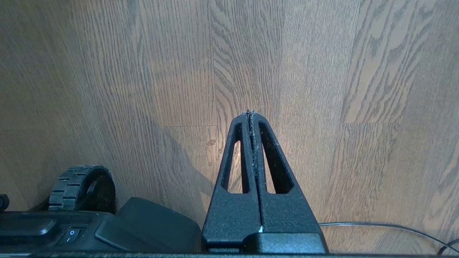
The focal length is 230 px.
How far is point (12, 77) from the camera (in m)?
0.451
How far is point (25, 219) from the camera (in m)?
0.343
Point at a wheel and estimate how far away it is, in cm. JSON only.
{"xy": [83, 190], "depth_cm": 43.7}
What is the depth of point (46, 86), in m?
0.456
